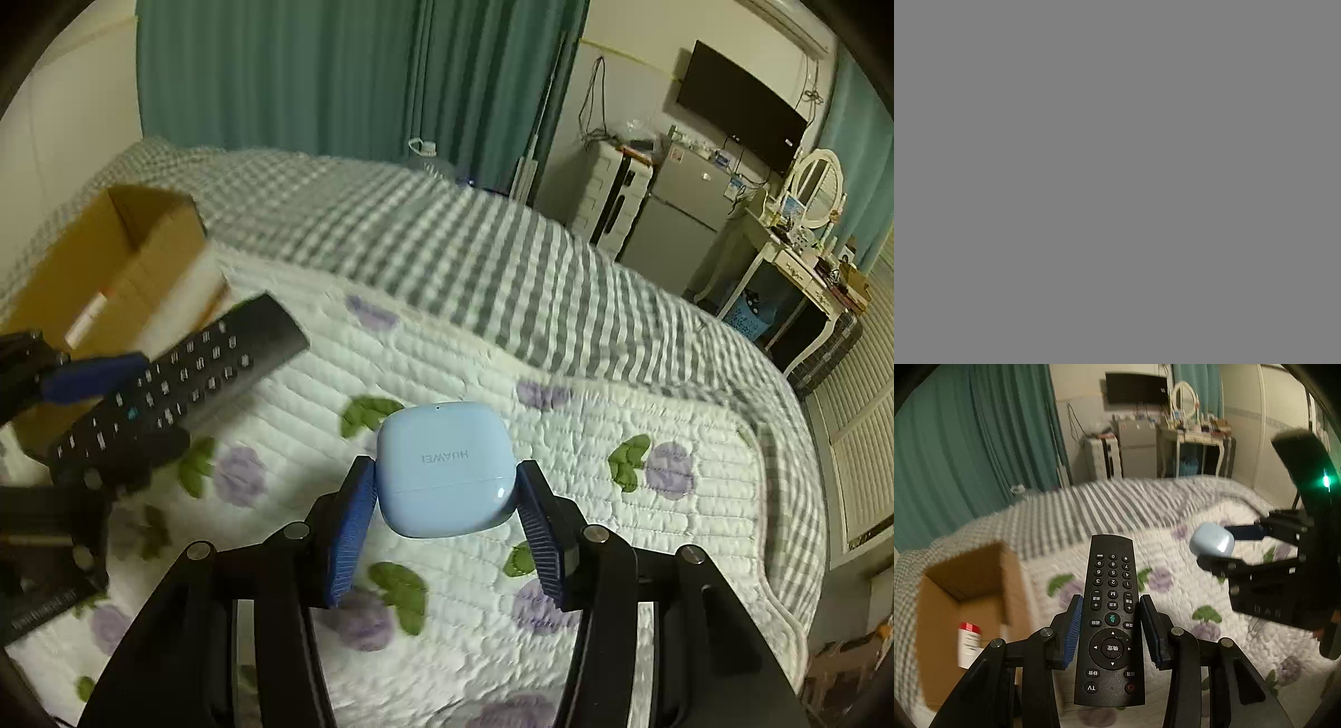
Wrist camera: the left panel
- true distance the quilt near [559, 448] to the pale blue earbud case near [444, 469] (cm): 15
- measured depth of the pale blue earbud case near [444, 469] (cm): 11
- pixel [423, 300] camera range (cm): 26
